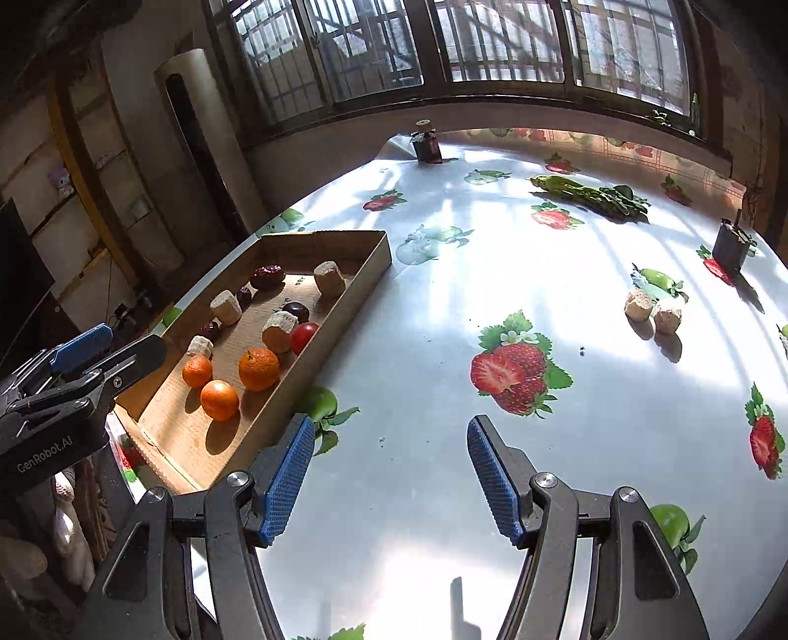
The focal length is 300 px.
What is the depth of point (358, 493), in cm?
16.6
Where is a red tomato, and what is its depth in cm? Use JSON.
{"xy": [299, 332], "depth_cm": 23.7}
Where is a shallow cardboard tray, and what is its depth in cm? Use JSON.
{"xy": [187, 447], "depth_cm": 20.7}
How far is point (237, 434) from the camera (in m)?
0.208
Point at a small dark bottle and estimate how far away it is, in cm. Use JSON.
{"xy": [425, 139], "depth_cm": 55.3}
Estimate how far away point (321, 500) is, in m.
0.166
